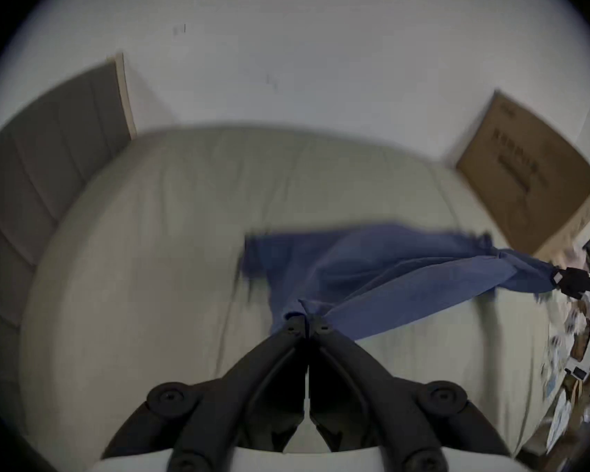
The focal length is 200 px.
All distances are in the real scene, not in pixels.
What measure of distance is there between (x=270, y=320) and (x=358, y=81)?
73.4 centimetres

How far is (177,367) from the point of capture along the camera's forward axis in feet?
0.599

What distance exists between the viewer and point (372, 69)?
1.549 ft

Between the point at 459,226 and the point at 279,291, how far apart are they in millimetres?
516

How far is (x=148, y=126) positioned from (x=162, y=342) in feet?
2.720

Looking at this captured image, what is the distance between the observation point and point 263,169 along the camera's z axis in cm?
44.7

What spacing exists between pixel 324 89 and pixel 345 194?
0.426 metres

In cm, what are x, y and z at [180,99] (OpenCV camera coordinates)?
(-42.6, -49.7, 53.7)

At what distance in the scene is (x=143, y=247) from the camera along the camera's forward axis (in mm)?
280

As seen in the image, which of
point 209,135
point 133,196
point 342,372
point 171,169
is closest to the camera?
point 342,372

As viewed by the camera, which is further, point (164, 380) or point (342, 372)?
point (164, 380)

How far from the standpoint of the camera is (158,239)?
29.3 centimetres

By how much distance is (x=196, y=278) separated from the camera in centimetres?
26.3

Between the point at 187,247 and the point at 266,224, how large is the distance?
14.0 cm

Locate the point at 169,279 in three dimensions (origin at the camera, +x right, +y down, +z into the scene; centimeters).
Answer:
(-18.8, 6.4, 25.5)

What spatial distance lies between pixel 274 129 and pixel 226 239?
0.473 meters

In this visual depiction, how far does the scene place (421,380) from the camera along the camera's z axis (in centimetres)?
19.4

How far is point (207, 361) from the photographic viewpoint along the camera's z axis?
7.71 inches

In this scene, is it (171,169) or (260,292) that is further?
(171,169)

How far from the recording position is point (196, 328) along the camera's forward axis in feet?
0.720

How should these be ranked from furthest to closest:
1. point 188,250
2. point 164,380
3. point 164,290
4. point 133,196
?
1. point 133,196
2. point 188,250
3. point 164,290
4. point 164,380

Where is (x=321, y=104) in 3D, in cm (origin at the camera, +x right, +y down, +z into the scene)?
(8.8, -46.5, 59.2)

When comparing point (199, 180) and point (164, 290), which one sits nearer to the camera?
point (164, 290)
